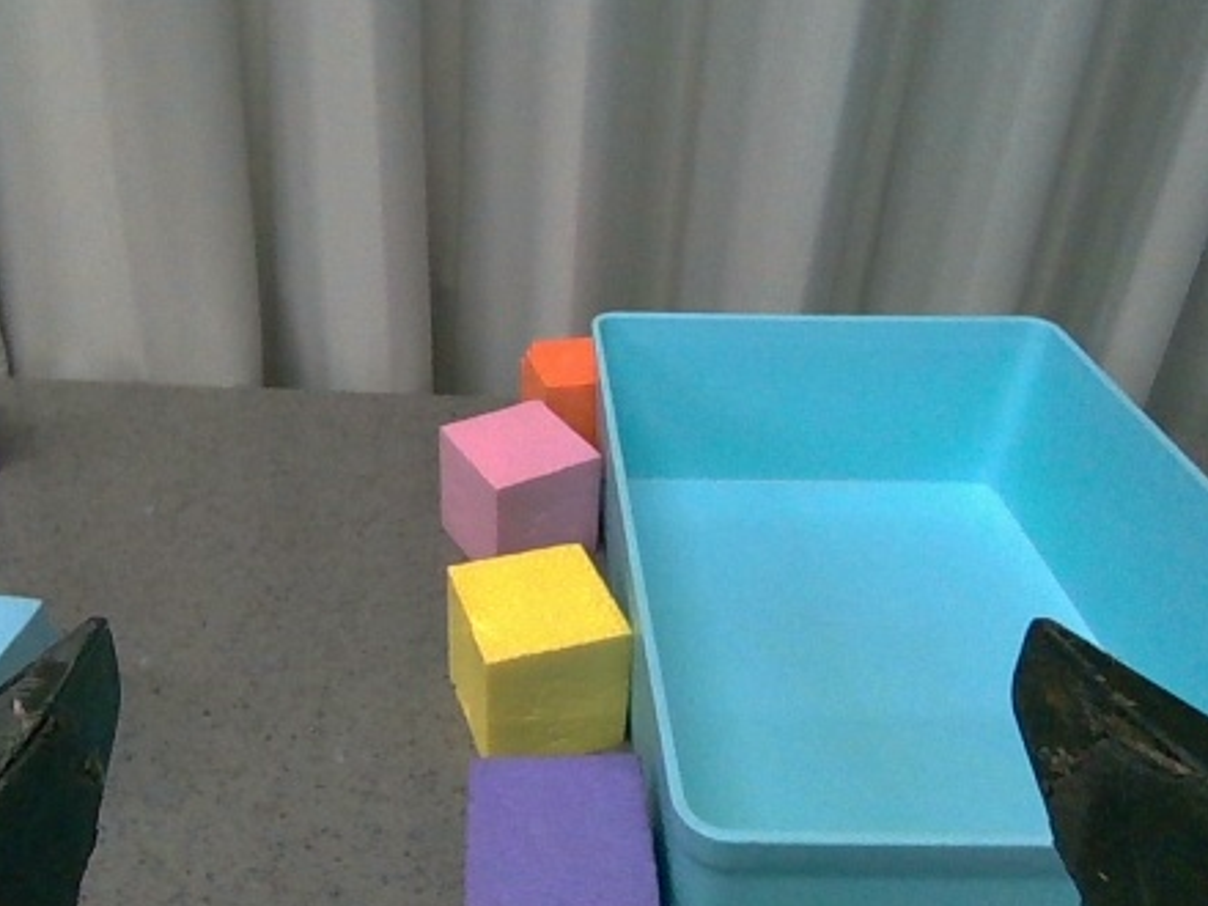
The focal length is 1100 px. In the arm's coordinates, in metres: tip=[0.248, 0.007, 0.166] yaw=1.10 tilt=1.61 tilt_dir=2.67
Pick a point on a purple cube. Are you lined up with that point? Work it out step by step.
Purple cube: at (558, 841)
Going straight down, the gripper lands: below the image
Error right in the image ≈ 0.018 m
Error up in the image ≈ 0.157 m
Image right, in the arm's axes = (cos(yaw), sin(yaw)) = (cos(1.10), sin(1.10)) = (0.454, 0.891)
Image up, in the arm's axes = (-sin(yaw), cos(yaw)) = (-0.891, 0.454)
Move = error right × image right + error up × image up = 0.018 × (0.454, 0.891) + 0.157 × (-0.891, 0.454) = (-0.132, 0.087) m
Target = tip + move = (0.248, 0.007) + (-0.132, 0.087) = (0.116, 0.094) m
Distance to move = √((-0.132)² + 0.087²) = 0.158 m
Lined up (within 0.02 m)? 0.158 ≥ 0.02, so no
